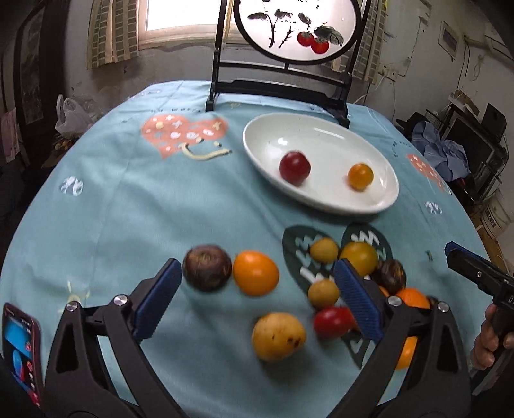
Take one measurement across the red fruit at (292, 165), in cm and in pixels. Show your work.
Physical span: about 3.8 cm
Opposite edges: (282, 158), (307, 177)
Span in pixels = sqrt((307 - 282)^2 + (177 - 158)^2) = 31 px
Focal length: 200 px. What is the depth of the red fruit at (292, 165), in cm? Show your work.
Depth = focal length * physical span / span in pixels = 200 * 3.8 / 31 = 24.5 cm
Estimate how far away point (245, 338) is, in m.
0.129
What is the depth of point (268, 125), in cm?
33.0
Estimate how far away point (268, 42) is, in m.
0.358
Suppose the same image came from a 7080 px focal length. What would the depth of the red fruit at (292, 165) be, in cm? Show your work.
Depth = focal length * physical span / span in pixels = 7080 * 3.8 / 31 = 867.9 cm
